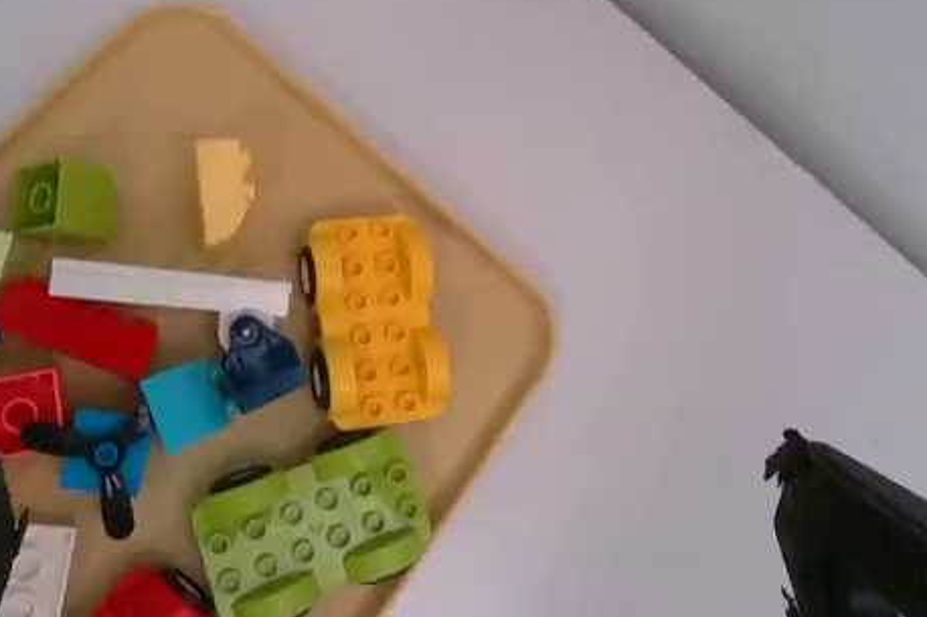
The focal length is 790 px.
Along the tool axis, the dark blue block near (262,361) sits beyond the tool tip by 0.203 m.
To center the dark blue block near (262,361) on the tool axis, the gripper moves 0.057 m left and 0.136 m down.
